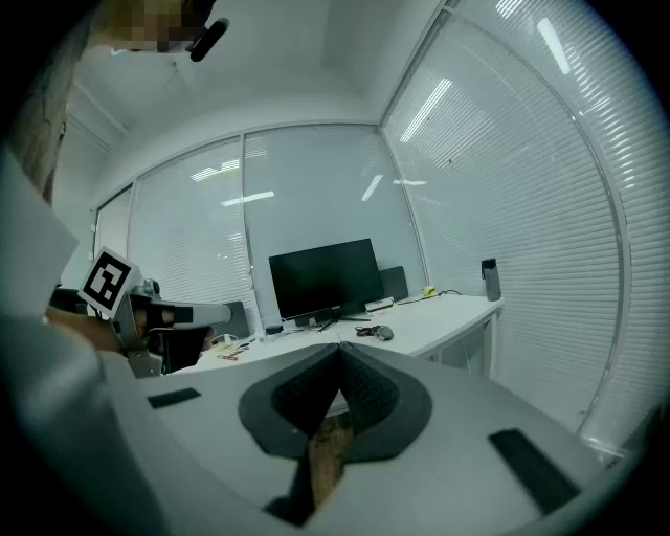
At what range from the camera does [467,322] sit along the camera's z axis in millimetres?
507

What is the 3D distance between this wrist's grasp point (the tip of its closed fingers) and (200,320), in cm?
16.6

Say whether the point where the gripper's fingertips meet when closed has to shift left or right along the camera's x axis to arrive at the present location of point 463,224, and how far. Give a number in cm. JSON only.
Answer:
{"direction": "right", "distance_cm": 74.1}

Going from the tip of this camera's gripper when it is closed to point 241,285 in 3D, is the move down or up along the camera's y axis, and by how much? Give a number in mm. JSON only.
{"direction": "down", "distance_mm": 67}

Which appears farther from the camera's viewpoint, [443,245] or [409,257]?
[409,257]

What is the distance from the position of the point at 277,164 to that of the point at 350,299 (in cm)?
112.2

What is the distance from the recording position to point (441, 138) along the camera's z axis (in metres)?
0.702

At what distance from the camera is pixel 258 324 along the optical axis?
3.068ft

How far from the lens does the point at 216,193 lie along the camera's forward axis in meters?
0.951

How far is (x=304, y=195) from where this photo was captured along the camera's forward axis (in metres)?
1.066

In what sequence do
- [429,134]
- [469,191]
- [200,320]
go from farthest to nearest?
[429,134] > [469,191] > [200,320]

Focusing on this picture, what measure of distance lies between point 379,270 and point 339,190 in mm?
661

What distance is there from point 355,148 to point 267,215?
36.81 inches

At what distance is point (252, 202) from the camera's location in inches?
39.42

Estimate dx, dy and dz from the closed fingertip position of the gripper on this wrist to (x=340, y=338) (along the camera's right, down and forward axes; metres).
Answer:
(0.019, 0.278, 0.587)

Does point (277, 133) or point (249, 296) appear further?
point (277, 133)

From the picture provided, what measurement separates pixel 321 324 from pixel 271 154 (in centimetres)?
132.4

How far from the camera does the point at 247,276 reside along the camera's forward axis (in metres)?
0.947

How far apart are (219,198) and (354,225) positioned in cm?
102.5

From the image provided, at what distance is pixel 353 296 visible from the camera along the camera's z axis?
0.905 m

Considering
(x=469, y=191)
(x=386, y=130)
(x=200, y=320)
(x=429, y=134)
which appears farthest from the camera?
(x=386, y=130)

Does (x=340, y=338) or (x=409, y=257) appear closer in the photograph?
(x=340, y=338)

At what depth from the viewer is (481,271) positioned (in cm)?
71.8

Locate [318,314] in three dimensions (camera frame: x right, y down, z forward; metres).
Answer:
(-0.121, 0.299, 0.964)

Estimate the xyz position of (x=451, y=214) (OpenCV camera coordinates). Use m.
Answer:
(0.705, -0.329, 0.835)

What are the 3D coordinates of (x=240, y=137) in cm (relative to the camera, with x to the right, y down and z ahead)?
(-84.0, -111.1, 100.4)

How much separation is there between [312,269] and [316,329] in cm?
34.7
